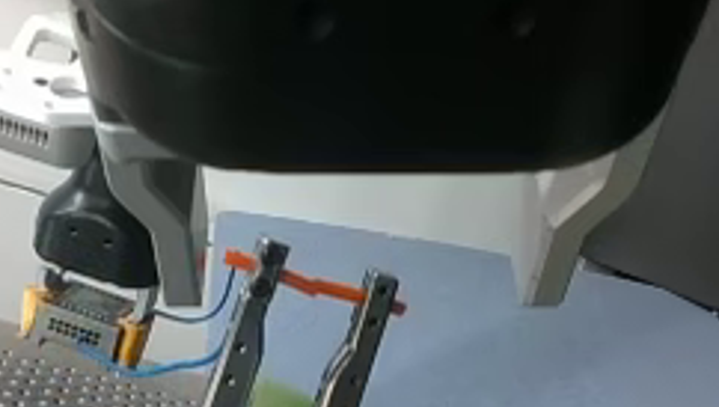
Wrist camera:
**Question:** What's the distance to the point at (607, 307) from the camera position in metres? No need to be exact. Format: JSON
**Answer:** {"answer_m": 1.11}

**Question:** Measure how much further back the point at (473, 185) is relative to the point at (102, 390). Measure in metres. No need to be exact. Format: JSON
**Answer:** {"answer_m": 0.75}

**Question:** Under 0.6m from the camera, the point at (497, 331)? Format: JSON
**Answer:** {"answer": false}

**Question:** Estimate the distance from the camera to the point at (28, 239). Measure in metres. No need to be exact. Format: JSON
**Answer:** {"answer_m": 1.03}

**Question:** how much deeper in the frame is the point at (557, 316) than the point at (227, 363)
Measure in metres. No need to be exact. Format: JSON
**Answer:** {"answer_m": 0.85}

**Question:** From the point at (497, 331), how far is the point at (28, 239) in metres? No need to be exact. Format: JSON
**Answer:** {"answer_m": 0.55}

